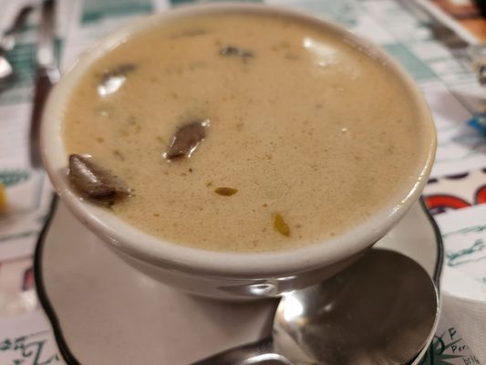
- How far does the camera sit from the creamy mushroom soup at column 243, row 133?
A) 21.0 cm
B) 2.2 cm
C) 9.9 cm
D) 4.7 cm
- A
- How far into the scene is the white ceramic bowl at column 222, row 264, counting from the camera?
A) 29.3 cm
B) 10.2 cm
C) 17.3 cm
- C
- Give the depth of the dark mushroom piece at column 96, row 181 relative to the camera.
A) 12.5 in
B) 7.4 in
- B
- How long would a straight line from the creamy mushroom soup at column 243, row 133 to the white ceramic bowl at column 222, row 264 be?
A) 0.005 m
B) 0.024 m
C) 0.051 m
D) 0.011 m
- C
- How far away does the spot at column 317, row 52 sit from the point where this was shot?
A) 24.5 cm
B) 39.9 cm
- A
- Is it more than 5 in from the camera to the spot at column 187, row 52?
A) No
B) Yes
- B
